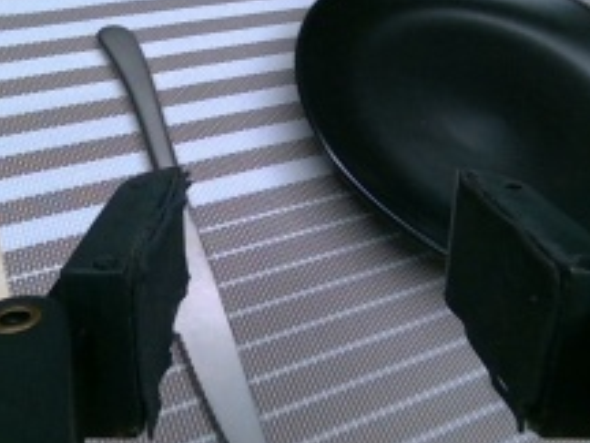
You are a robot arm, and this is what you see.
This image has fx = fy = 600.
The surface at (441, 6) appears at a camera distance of 32.5 centimeters.
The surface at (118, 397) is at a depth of 7.8 centimeters.
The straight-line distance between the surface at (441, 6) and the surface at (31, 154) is 22.7 centimeters.
